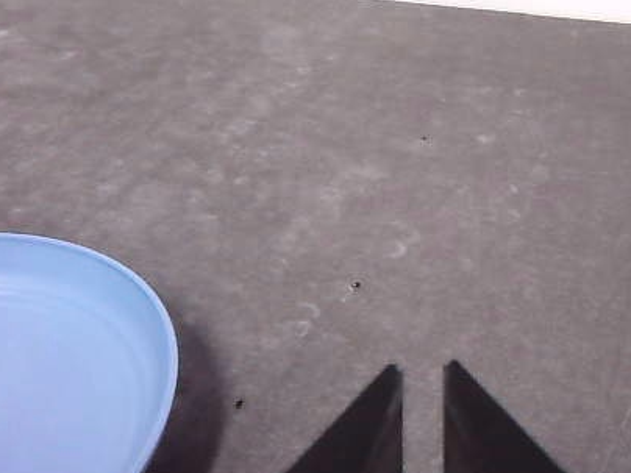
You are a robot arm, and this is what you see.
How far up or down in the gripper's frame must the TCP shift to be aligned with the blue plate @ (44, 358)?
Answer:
Down: 7.9 centimetres
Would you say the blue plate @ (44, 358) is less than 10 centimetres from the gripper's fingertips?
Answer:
Nope
